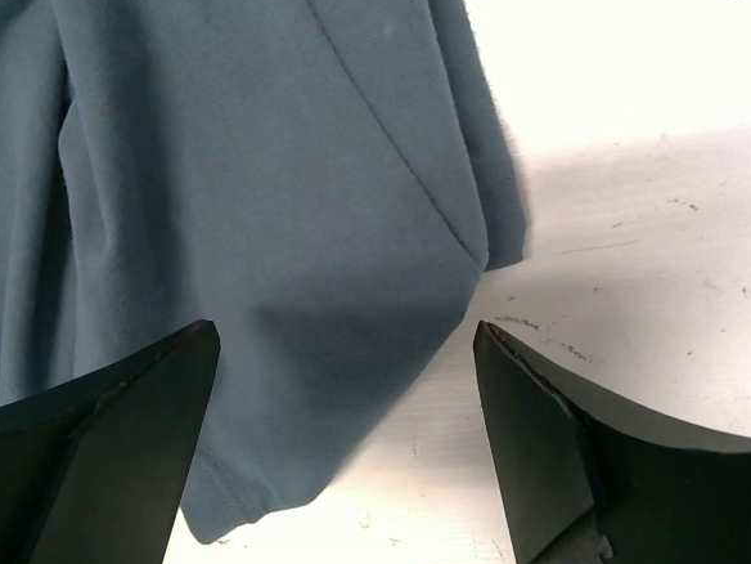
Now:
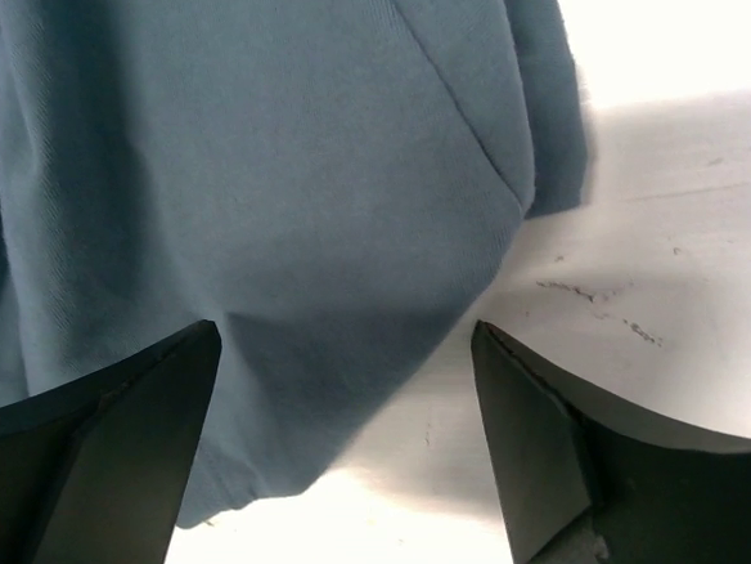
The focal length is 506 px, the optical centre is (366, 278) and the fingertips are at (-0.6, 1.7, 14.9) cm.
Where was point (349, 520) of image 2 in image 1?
[350, 527]
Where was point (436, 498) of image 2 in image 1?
[424, 503]
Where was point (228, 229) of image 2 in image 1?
[254, 287]
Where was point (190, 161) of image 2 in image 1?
[224, 235]
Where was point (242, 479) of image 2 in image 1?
[257, 495]
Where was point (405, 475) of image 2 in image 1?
[397, 483]
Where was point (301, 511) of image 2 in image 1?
[309, 521]
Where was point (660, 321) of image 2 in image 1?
[589, 343]
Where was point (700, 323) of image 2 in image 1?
[618, 344]
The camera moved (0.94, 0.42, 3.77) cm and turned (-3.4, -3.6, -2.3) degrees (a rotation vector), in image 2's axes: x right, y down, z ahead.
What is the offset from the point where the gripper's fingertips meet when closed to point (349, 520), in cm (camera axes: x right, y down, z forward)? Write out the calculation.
Match in image 1: (350, 527)
Lens distortion: small
Without the rotation = (350, 527) rotated by (3.4, 3.6, 2.3) degrees = (373, 490)
Parallax in y = 490 - 520 = -30 px
Pixels from centre = 490 - 278 = 212 px
Depth = (focal length * move down - pixels from centre * move ahead) / parallax = (506 * 0.42 - 212 * 3.77) / (-30) = (212.52 - 799.24) / (-30) = -586.72 / (-30) = 19.6 cm
Right of the camera = (x - centre x) * depth / focal length = (349 - 366) * 19.6 / 506 = -0.7 cm
Down from the camera = (y - centre y) * depth / focal length = (520 - 278) * 19.6 / 506 = 9.4 cm
From the fingertips = (right, down, depth) - fingertips = (-0.7, 9.4, 19.6) - (-0.6, 1.7, 14.9) = (-0.1, 7.7, 4.7) cm
Between the fingers? no
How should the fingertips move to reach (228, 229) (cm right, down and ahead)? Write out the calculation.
Match in image 1: (254, 287)
Lens distortion: small
Without the rotation = (254, 287) rotated by (3.4, 3.6, 2.3) degrees = (287, 253)
Parallax in x = 287 - 228 = 59 px
Pixels from centre = 287 - 366 = -79 px
Depth = (focal length * move right - pixels from centre * move ahead) / parallax = (506 * 0.94 - (-79) * 3.77) / 59 = (475.64 - (-297.83)) / 59 = 773.47 / 59 = 13.1 cm
Right of the camera = (x - centre x) * depth / focal length = (228 - 366) * 13.1 / 506 = -3.6 cm
Down from the camera = (y - centre y) * depth / focal length = (229 - 278) * 13.1 / 506 = -1.3 cm
From the fingertips = (right, down, depth) - fingertips = (-3.6, -1.3, 13.1) - (-0.6, 1.7, 14.9) = (-3.0, -3.0, -1.8) cm
Between the fingers? no
